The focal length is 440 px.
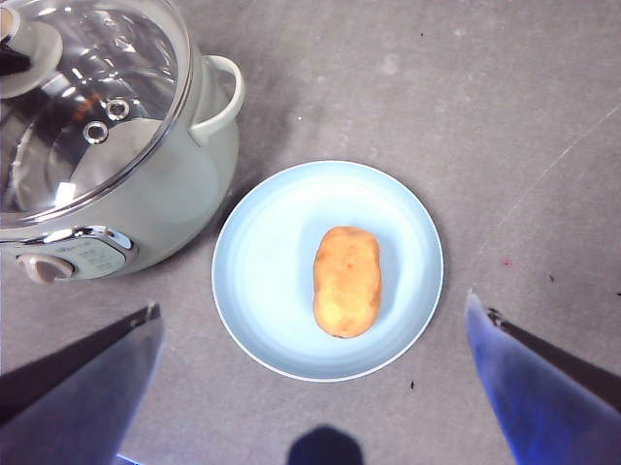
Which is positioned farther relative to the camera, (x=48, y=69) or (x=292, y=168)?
(x=292, y=168)

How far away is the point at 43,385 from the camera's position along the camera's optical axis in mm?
81

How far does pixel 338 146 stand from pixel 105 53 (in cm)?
23.9

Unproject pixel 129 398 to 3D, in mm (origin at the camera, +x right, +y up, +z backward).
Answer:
(-44, -39, -102)

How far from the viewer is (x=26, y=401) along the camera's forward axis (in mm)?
73

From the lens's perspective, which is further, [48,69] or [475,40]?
[475,40]

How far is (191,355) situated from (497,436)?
256mm

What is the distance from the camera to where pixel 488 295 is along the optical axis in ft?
1.221

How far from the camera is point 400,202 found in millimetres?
399

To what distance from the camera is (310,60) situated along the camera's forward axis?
49.5cm

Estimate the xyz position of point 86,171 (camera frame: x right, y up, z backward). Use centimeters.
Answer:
(-22.7, 5.8, -43.2)

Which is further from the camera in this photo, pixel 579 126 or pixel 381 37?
pixel 381 37

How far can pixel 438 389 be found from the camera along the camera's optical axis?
1.148 ft

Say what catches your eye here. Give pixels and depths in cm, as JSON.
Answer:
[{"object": "plate", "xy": [263, 272], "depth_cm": 40.1}, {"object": "potato", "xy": [346, 281], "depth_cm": 33.6}]

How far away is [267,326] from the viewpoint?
38.0 cm

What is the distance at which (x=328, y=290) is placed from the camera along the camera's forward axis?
13.20 inches

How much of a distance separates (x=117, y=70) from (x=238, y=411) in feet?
1.116

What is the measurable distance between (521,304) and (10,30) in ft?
1.399
